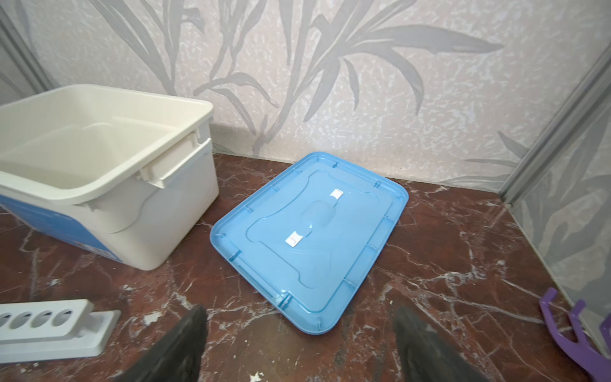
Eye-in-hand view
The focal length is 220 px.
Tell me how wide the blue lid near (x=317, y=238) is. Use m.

0.253 meters

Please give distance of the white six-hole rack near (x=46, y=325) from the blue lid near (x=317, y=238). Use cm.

34.2 centimeters

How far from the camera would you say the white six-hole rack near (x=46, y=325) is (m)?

0.233 meters

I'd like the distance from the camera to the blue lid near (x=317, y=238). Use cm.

37.1 centimeters

